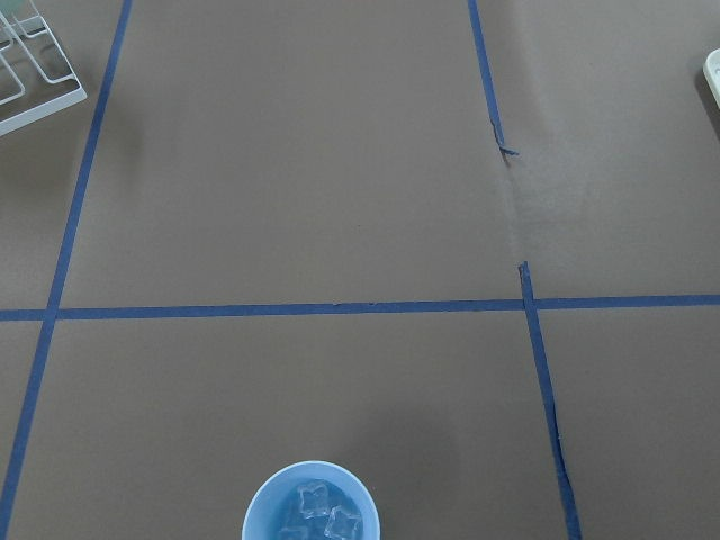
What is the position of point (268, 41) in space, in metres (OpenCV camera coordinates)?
(-0.102, -0.256, 0.577)

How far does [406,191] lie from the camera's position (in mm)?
495

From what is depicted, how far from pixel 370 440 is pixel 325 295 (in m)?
0.12

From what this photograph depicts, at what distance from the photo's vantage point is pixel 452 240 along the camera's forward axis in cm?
47.4

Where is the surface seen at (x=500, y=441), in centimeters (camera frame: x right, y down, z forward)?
(10.6, 12.8, 39.8)

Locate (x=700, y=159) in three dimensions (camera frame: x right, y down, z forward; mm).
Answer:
(342, -115, 524)

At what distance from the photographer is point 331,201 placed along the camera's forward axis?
48.8cm

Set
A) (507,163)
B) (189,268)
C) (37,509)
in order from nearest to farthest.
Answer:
(37,509), (189,268), (507,163)

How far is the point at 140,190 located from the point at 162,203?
0.086ft

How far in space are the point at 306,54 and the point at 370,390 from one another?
37.3 centimetres

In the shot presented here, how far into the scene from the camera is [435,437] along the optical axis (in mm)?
398

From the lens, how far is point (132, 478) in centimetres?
37.9

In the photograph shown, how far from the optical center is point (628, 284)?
46.0cm

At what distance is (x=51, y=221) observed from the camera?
47.0 cm

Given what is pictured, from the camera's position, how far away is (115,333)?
42.6 centimetres

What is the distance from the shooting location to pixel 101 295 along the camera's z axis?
1.444 feet

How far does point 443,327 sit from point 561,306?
10.5 centimetres

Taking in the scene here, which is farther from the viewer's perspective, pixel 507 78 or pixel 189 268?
pixel 507 78

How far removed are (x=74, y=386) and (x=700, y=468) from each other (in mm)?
483

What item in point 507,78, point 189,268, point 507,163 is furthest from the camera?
point 507,78

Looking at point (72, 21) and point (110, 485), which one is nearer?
point (110, 485)

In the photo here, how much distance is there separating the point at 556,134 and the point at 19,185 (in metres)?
0.52

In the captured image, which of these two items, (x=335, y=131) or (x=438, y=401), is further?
(x=335, y=131)
